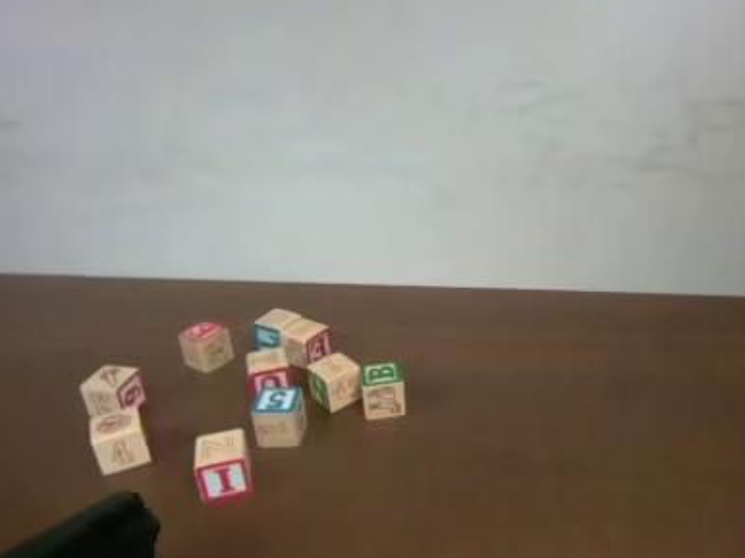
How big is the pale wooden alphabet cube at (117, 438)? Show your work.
True span ≈ 3.8 cm
Edges: (111, 414), (126, 468)
Span in pixels = sqrt((126 - 111)^2 + (468 - 414)^2) = 56 px
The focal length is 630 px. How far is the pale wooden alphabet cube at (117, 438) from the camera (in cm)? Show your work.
Depth = focal length * true span / span in pixels = 630 * 3.8 / 56 = 42.8 cm
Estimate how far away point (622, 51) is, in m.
0.54
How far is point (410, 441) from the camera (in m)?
0.45
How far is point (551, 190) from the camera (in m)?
0.61
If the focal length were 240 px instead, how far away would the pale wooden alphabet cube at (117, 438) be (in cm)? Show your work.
Depth = focal length * true span / span in pixels = 240 * 3.8 / 56 = 16.3 cm
